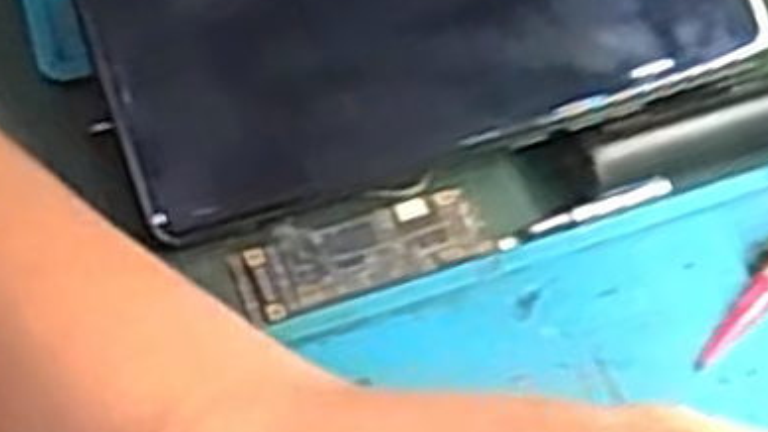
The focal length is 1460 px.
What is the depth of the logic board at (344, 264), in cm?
35.8
